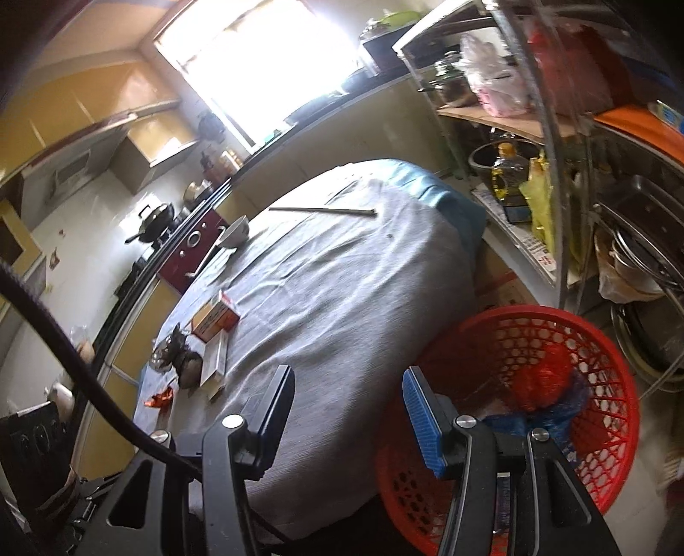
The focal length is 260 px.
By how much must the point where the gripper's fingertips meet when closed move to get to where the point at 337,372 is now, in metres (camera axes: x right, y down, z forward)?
(-0.009, 0.025, 0.094)

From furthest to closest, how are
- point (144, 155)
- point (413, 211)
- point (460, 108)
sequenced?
point (144, 155) → point (460, 108) → point (413, 211)

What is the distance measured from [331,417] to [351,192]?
16.39 inches

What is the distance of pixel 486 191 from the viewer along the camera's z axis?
0.894 metres

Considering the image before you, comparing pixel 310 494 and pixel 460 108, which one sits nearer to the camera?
pixel 310 494

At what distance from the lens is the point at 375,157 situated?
1.401m

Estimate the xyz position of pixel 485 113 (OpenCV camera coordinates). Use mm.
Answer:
(359, -485, 477)

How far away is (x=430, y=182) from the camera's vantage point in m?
0.344

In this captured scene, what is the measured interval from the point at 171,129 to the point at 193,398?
6.959ft

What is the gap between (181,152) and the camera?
1.495m

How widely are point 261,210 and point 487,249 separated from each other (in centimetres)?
158.4

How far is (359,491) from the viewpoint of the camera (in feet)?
0.638

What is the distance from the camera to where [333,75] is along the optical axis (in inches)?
58.65

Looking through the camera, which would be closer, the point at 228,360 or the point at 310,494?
the point at 310,494

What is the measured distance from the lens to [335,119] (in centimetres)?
125.9

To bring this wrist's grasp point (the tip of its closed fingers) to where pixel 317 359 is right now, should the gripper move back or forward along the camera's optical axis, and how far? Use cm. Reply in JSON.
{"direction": "forward", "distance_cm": 11.7}

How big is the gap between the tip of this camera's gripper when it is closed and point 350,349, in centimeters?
10.0

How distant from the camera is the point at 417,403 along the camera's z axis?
96mm

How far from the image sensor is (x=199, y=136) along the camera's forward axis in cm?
164.8

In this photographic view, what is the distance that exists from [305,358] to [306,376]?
19 mm

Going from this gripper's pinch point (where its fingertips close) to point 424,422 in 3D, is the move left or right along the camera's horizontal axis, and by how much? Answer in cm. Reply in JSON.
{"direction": "right", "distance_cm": 2.7}

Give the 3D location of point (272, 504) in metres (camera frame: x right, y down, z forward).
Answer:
(-0.065, 0.180, 0.176)

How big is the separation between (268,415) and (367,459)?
159 millimetres

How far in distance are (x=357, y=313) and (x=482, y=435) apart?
190mm

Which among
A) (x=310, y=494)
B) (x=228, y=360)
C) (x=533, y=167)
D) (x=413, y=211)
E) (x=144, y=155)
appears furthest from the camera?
(x=144, y=155)

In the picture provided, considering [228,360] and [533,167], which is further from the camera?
[533,167]

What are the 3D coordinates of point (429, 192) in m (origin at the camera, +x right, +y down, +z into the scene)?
(0.111, -0.145, 0.317)
